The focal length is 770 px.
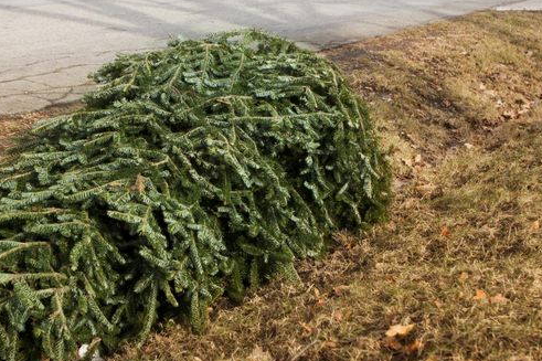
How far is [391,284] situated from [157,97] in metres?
1.43

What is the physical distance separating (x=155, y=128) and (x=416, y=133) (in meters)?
2.71

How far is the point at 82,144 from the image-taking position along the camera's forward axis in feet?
11.3

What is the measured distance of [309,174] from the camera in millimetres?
3846

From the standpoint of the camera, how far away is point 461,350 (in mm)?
2829

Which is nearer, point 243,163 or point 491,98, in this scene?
point 243,163

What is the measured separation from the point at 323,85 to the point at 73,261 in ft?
5.53

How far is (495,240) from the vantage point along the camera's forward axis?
12.2ft

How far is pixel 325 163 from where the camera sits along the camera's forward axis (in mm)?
3921

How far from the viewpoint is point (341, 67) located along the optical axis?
6.46 m

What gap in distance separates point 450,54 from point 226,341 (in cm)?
508

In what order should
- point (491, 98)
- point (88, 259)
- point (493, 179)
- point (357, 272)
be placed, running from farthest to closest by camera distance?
point (491, 98), point (493, 179), point (357, 272), point (88, 259)

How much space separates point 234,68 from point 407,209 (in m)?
1.31

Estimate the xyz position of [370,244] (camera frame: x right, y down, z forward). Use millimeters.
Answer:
(520, 333, 4025)

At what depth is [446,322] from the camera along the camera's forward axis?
3038 mm

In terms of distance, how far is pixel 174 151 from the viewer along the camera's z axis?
132 inches

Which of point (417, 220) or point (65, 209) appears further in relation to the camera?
point (417, 220)

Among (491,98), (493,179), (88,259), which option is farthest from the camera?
(491,98)

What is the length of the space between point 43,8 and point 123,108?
23.1 ft

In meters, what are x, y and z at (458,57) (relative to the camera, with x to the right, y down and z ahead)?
(1.85, -1.21, 7.50)

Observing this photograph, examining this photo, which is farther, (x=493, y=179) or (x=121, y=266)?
(x=493, y=179)

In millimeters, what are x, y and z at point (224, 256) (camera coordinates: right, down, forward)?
(-203, 332, 3380)

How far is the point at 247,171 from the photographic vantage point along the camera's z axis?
3438 millimetres
